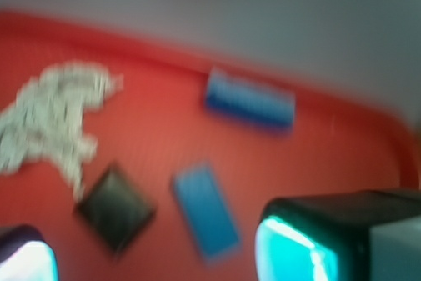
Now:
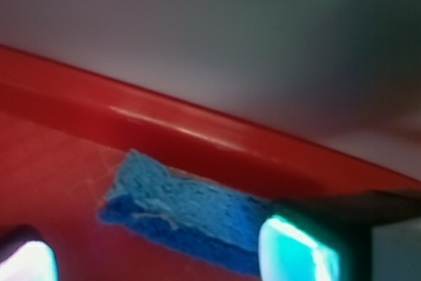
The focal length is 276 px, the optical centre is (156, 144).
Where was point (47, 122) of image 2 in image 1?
[168, 74]
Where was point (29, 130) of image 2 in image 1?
[160, 78]
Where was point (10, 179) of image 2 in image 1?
[154, 99]
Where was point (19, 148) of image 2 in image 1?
[156, 86]
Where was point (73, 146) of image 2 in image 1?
[180, 84]
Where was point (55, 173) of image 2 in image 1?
[173, 96]
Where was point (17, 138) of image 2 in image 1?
[155, 82]
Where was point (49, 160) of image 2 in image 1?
[170, 91]
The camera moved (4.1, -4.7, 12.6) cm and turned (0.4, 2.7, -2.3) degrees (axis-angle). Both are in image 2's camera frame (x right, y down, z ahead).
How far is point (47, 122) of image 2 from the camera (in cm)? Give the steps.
Same point in image 1: (168, 74)
Lens distortion: small
Without the rotation = (168, 74) rotated by (-0.4, -2.7, 2.3) degrees = (158, 76)
Disparity in x = 158 − 47 = 111 px
Pixels from centre = 158 − 156 = 2 px
Depth = (focal length × move right − pixels from centre × move ahead) ÷ disparity = (276 × 4.1 − 2 × 12.6) ÷ 111 = (1131.6 − 25.2) ÷ 111 = 1106.4 ÷ 111 = 10.0 cm
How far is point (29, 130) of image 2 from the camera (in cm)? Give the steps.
Same point in image 1: (160, 78)
Lens distortion: small
Without the rotation = (160, 78) rotated by (-0.4, -2.7, 2.3) degrees = (150, 80)
Disparity in x = 150 − 29 = 121 px
Pixels from centre = 150 − 156 = -6 px
Depth = (focal length × move right − pixels from centre × move ahead) ÷ disparity = (276 × 4.1 − (-6) × 12.6) ÷ 121 = (1131.6 − (-75.6)) ÷ 121 = 1207.2 ÷ 121 = 10.0 cm
